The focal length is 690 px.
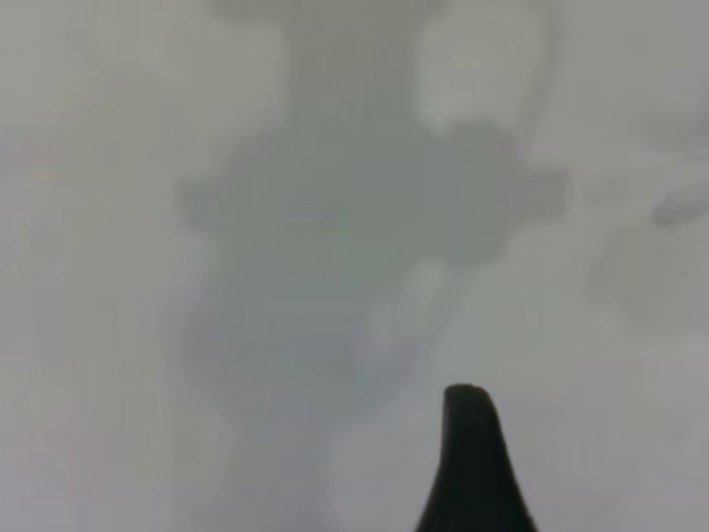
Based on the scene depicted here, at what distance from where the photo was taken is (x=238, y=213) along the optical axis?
0.294 meters

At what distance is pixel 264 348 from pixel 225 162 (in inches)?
3.30

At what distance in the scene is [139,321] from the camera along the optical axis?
0.306 meters

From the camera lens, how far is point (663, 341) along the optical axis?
0.307 metres

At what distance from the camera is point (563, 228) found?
0.294 metres

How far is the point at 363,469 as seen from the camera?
32.5cm

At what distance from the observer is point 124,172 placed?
29.0cm

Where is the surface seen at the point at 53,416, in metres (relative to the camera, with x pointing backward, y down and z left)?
(-0.318, 0.069, 0.138)

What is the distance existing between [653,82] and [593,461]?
0.562 ft

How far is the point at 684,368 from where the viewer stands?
31.0 cm

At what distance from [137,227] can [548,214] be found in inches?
6.89

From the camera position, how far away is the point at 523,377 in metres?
0.312

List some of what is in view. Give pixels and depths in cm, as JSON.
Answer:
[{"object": "tabletop", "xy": [364, 223], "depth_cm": 29.4}]

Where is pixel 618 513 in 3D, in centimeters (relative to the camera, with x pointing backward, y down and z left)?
(-33.0, 11.9, -12.6)
